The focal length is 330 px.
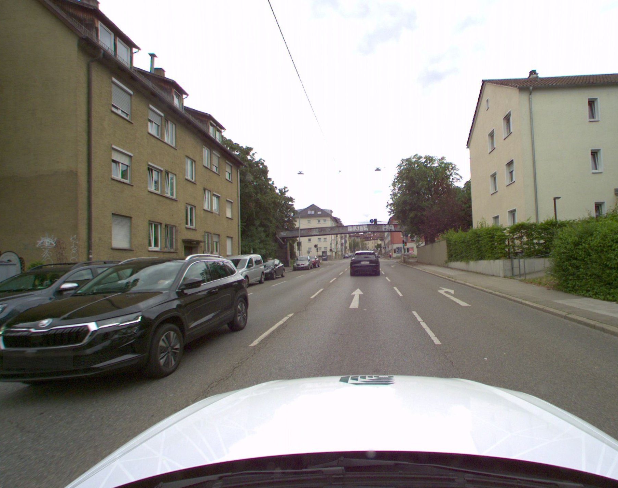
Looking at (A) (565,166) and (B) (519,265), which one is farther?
(A) (565,166)

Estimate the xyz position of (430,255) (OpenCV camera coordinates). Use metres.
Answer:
(12.57, 1.18, 32.20)

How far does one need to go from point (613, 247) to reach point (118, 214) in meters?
17.5

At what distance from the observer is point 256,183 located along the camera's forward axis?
1355 inches

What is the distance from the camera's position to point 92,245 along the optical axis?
14234 mm

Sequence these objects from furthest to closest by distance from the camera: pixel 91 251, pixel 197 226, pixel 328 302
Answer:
pixel 197 226
pixel 91 251
pixel 328 302

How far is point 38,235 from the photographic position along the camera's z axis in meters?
13.8

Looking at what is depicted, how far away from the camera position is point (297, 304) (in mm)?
10285

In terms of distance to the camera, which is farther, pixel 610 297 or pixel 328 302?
pixel 328 302

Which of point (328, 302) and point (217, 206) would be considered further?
point (217, 206)

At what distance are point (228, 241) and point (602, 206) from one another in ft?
78.1

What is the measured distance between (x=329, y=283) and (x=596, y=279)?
37.3 ft

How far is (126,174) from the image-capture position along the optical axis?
16400mm

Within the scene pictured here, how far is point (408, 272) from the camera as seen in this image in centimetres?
2424

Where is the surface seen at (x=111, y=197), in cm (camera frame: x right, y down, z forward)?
(-795, -186, 1529)

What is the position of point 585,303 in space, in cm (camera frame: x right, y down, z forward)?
(683, 144, 716)

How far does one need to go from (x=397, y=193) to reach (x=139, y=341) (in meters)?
41.4

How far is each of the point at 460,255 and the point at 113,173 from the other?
66.5 feet

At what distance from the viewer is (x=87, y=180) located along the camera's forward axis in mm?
14042

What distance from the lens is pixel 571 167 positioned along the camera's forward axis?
1612cm

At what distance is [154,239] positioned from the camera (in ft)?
59.7

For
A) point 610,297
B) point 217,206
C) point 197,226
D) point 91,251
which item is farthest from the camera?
point 217,206

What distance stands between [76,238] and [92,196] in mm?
1797
